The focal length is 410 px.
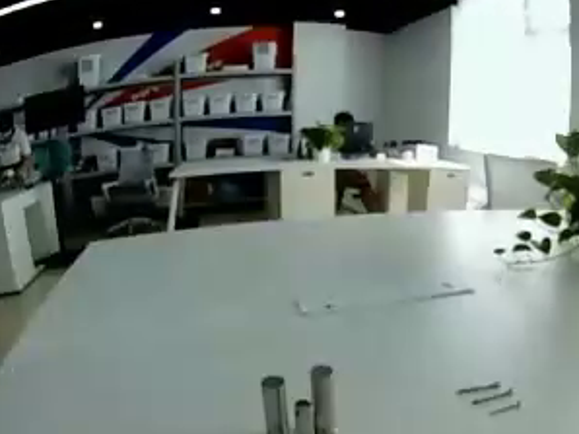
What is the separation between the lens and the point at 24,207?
10.173ft

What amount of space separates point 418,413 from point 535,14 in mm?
3847

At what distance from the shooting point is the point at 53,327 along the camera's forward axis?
0.549 meters

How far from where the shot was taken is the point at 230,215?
4.887 meters

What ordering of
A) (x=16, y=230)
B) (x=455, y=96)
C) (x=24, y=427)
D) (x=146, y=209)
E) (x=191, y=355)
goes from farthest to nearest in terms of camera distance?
(x=146, y=209) → (x=455, y=96) → (x=16, y=230) → (x=191, y=355) → (x=24, y=427)

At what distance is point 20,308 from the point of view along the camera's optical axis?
2582mm

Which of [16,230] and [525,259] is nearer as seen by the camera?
[525,259]

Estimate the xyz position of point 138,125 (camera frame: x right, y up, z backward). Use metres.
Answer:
(-1.940, 1.243, -5.022)

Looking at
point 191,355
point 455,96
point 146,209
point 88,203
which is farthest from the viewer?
point 88,203

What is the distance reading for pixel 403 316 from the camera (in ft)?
1.820

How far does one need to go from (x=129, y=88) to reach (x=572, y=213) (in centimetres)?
555.4

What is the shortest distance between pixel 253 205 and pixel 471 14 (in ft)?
11.332

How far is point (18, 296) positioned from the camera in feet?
9.275

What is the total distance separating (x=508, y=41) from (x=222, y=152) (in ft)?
11.868

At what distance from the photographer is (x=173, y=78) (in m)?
5.074

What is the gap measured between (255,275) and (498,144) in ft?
11.922

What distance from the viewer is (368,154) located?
159.08 inches

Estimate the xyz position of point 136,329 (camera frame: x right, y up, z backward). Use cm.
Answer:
(-22.0, -15.0, -54.1)

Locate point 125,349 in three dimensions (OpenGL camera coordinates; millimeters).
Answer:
(-217, -161, -485)

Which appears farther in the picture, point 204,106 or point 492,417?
point 204,106

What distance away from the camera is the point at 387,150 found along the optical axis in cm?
410.7

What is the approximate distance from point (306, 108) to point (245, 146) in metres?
0.992

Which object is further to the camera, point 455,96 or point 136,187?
point 136,187
